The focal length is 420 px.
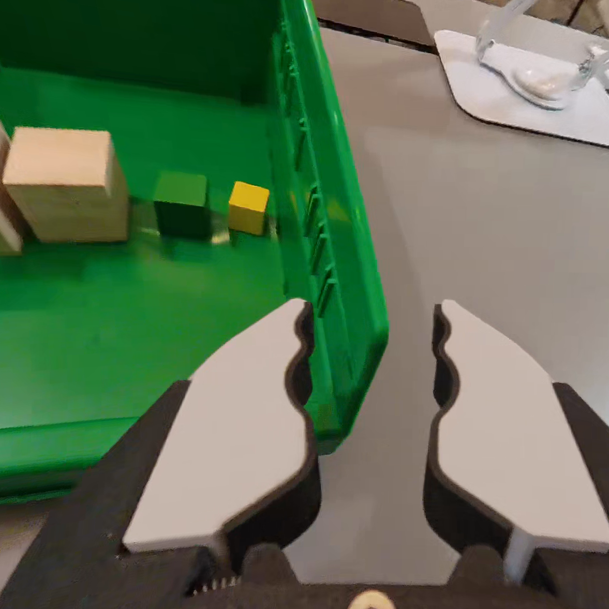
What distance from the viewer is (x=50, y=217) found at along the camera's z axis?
0.763 feet

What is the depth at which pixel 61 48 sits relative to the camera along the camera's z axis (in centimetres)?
31.6

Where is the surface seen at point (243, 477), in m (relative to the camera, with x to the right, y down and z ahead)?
(-0.010, 0.030, 0.072)

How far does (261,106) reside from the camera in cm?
34.6

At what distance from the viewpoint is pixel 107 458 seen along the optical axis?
8.1 cm

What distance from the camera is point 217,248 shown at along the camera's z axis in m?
0.261

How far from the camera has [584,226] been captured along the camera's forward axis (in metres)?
0.330

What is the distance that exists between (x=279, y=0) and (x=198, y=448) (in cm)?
30.8

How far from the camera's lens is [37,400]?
0.660ft

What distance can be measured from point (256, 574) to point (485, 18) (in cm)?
67.6

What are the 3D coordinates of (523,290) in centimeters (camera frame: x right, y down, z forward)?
(15.9, -1.0, 28.0)

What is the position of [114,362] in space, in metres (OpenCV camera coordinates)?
(-0.086, 0.029, 0.214)

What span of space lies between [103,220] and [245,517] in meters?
0.209

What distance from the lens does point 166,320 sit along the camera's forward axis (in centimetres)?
23.0

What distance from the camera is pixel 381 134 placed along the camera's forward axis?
0.359m
